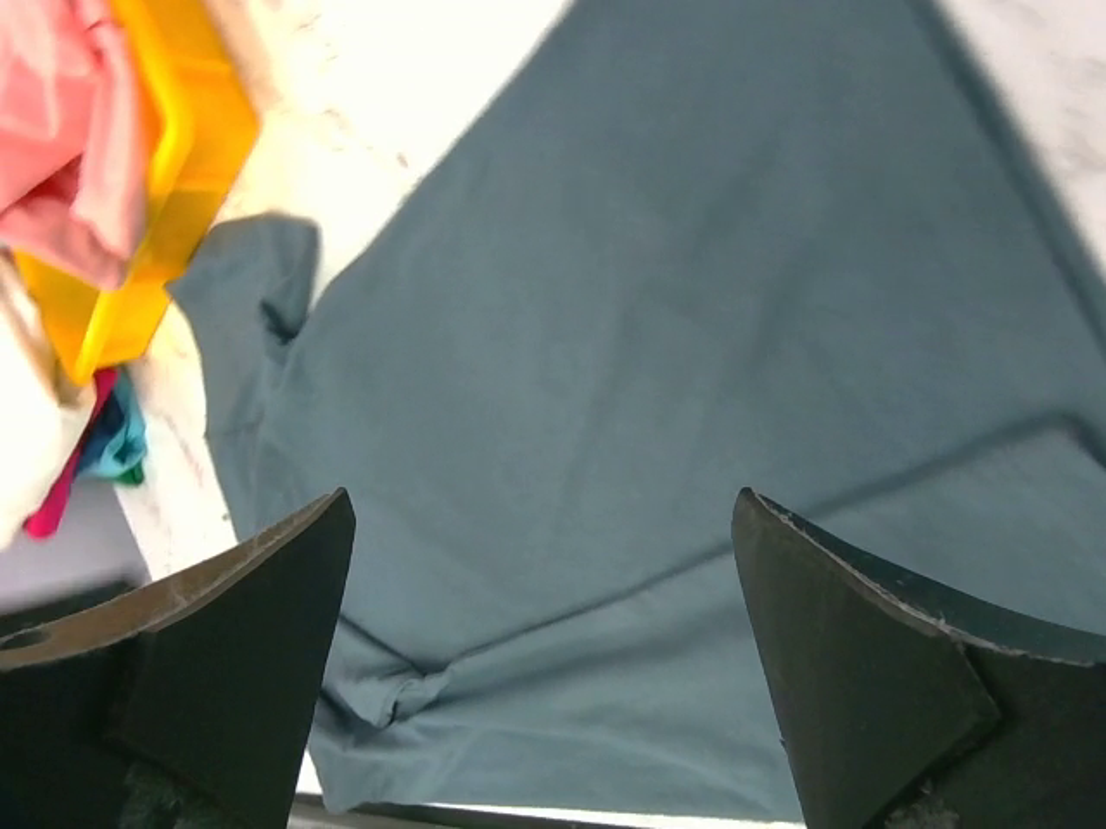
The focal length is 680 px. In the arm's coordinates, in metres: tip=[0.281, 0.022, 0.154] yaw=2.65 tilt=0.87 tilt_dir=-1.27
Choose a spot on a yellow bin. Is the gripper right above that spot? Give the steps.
Yellow bin: at (201, 121)
Going straight down, the gripper lands at: (787, 385)
Error right in the picture ≈ -0.347 m
Error up in the picture ≈ 0.116 m
Picture right, in the arm's axes = (cos(yaw), sin(yaw)) = (cos(2.65), sin(2.65)) = (-0.882, 0.472)
Picture up, in the arm's axes = (-sin(yaw), cos(yaw)) = (-0.472, -0.882)
Move = error right · picture right + error up · picture up = -0.347 · (-0.882, 0.472) + 0.116 · (-0.472, -0.882) = (0.251, -0.266) m
Target = tip + move = (0.281, 0.022) + (0.251, -0.266) = (0.532, -0.244) m
Length of the move = √(0.251² + (-0.266)²) = 0.366 m
Lined up (within 0.02 m)? 0.366 ≥ 0.02, so no
